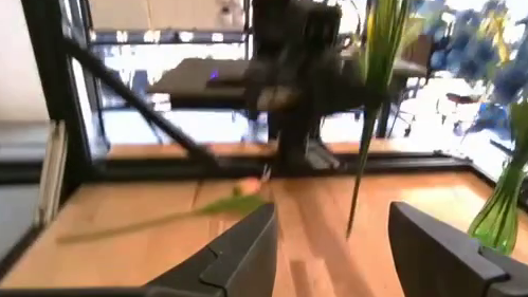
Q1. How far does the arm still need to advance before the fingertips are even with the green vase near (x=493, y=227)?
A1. around 30.3 cm

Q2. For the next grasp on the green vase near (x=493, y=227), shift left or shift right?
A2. right

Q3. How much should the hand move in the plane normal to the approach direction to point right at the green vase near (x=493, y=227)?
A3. right by 24.1 cm, down by 19.4 cm

